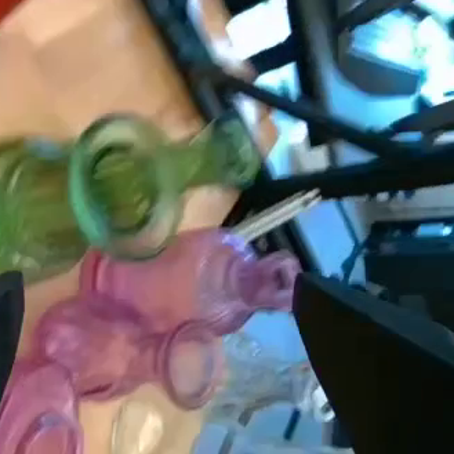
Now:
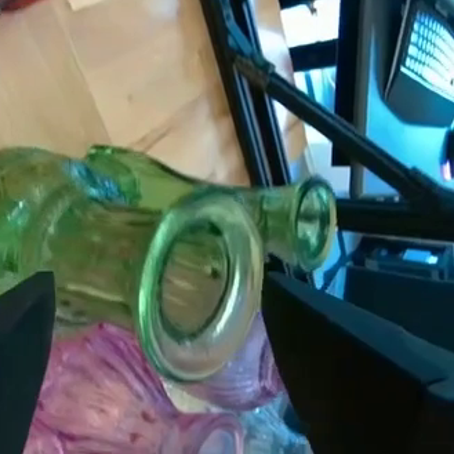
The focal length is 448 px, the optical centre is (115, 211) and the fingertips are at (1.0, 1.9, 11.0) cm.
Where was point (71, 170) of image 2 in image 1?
[29, 143]
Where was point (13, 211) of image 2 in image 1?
out of view
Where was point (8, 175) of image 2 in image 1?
out of view
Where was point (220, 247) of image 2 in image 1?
[133, 161]
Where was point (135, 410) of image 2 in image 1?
[119, 342]
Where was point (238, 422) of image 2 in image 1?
[210, 339]
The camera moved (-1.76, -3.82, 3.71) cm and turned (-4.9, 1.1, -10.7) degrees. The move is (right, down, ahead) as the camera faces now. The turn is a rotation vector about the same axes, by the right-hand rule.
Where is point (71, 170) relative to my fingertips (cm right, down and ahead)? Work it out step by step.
Match in image 1: (29, 143)
Lens distortion: small
With the camera's turn undone = (29, 143) rotated by (4.9, -1.1, 10.7) degrees = (37, 87)
Disparity in y = 87 − 170 = -83 px
Pixels from centre = 87 − 211 = -124 px
Depth = (focal length × move down − pixels from centre × move ahead) ÷ disparity = (448 × (-3.82) − (-124) × 3.71) ÷ (-83) = (-1711.36 − (-460.04)) ÷ (-83) = -1251.32 ÷ (-83) = 15.1 cm
Right of the camera = (x − centre x) × depth ÷ focal length = (71 − 115) × 15.1 ÷ 448 = -1.5 cm
Down from the camera = (y − centre y) × depth ÷ focal length = (170 − 211) × 15.1 ÷ 448 = -1.4 cm
Offset = (right, down, depth) − fingertips = (-1.5, -1.4, 15.1) − (1.0, 1.9, 11.0) = (-2.5, -3.3, 4.1) cm
Between the fingers? no
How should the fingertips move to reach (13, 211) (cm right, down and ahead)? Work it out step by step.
Match in image 1: out of view, so can't triangulate
Estimated depth ≈ 13.9 cm
Right of the camera = (x − centre x) × depth ÷ focal length = (13 − 115) × 13.9 ÷ 448 = -3.2 cm
Down from the camera = (y − centre y) × depth ÷ focal length = (211 − 211) × 13.9 ÷ 448 = 0.0 cm
Offset = (right, down, depth) − fingertips = (-3.2, 0.0, 13.9) − (1.0, 1.9, 11.0) = (-4.2, -1.9, 2.9) cm
Between the fingers? no
